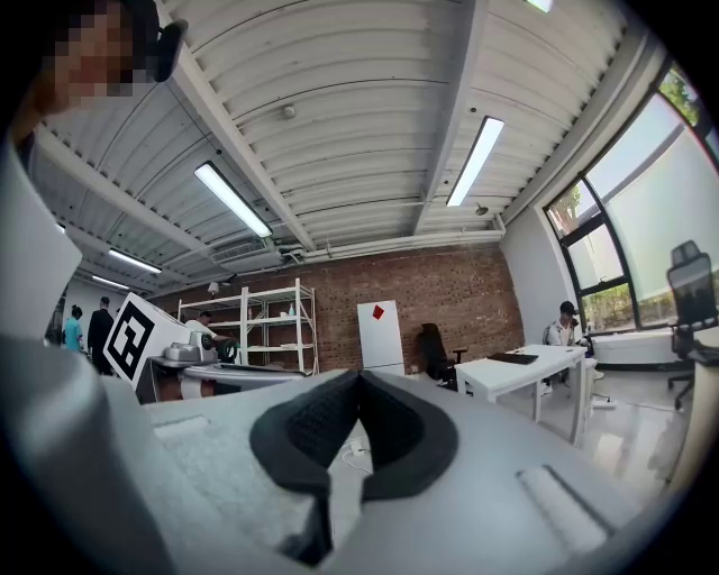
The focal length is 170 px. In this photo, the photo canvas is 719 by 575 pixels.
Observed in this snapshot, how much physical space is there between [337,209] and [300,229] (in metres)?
0.671

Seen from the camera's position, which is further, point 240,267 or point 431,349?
point 240,267

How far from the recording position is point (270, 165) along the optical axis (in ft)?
4.763

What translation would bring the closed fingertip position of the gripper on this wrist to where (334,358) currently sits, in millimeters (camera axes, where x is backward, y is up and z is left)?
(-2567, -1128, 443)

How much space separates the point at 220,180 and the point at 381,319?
230.2 cm

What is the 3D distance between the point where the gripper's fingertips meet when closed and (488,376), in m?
1.135

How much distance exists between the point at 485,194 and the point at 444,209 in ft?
2.387

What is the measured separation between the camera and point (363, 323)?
217.5 cm

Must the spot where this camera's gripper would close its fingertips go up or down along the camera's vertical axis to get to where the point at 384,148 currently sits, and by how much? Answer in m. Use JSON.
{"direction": "up", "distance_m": 1.520}

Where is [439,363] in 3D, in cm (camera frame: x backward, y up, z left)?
(-211.2, -104.8, -109.1)

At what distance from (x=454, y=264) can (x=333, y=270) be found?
226.7cm

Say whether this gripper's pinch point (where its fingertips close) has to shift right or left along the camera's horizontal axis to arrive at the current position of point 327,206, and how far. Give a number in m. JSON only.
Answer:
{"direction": "left", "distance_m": 0.472}

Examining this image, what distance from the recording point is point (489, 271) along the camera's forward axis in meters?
2.807

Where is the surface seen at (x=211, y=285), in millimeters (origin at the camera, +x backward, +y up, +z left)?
(-2531, 41, 2770)

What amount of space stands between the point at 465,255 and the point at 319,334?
10.100 ft

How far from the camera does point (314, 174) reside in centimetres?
169.2

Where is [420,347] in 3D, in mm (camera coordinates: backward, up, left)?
(-2335, -878, -875)

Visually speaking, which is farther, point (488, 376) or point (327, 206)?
point (327, 206)

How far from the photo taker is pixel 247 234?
2364 millimetres

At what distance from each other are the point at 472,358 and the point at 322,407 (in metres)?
3.287

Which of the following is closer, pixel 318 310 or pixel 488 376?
pixel 488 376

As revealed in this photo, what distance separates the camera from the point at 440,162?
1416mm

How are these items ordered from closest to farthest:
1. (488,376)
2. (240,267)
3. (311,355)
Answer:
1. (488,376)
2. (311,355)
3. (240,267)

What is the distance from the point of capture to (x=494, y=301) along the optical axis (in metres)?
2.659

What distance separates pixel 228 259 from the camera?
261.6 cm

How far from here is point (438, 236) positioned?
2619 millimetres

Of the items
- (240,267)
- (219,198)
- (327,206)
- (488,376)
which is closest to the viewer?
(488,376)
